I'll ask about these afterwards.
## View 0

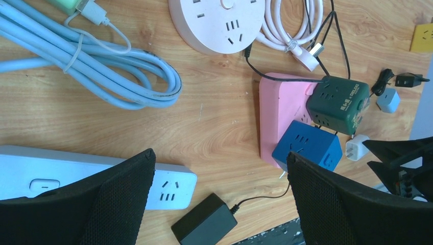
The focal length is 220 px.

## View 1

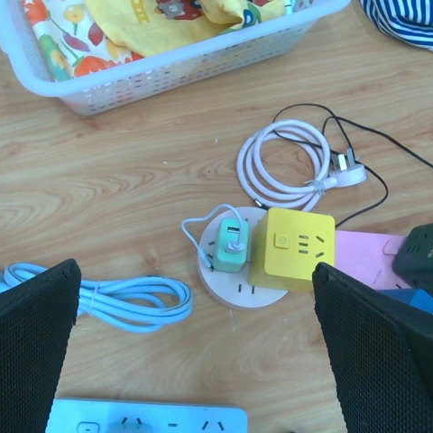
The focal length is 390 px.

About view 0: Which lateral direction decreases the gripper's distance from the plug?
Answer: right
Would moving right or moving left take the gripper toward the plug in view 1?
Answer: right
